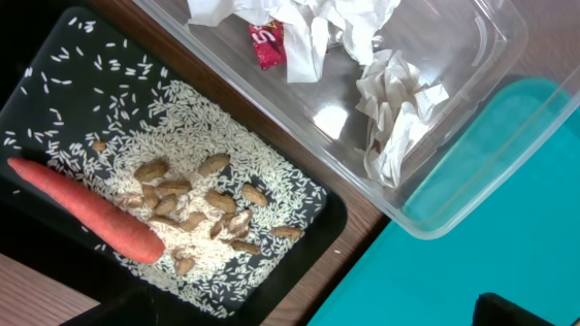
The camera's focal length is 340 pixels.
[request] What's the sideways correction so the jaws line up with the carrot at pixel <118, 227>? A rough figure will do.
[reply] Best guess: 16 cm to the left.
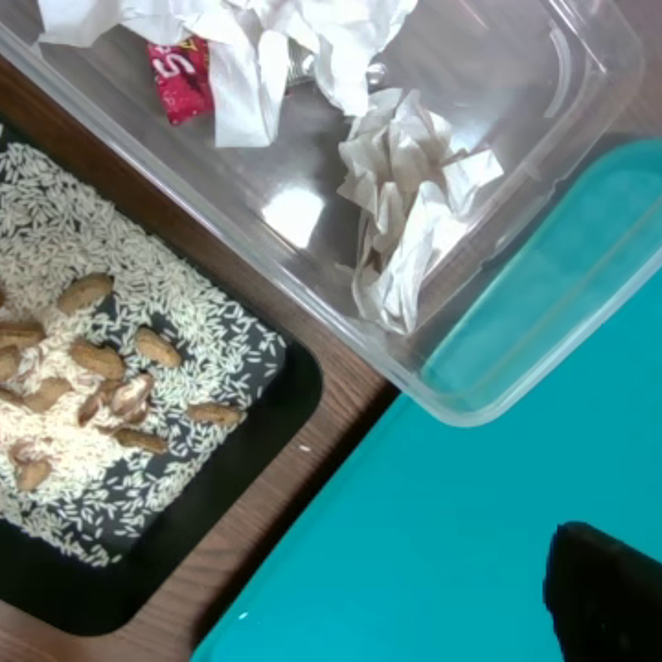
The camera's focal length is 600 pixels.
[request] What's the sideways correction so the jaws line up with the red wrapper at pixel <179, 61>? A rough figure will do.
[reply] Best guess: 3 cm to the left.
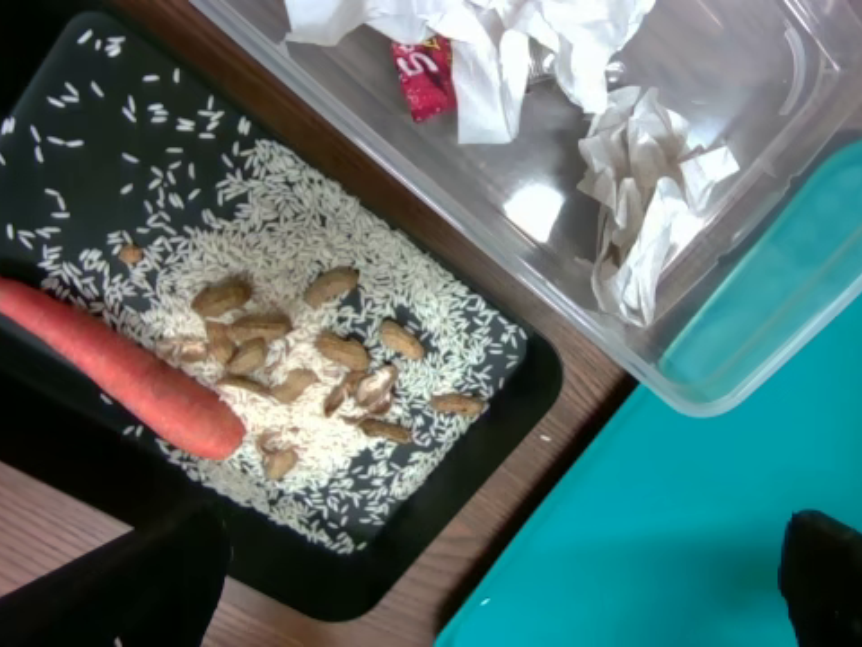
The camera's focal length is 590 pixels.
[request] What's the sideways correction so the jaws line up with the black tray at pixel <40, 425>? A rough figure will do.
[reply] Best guess: 22 cm to the left.
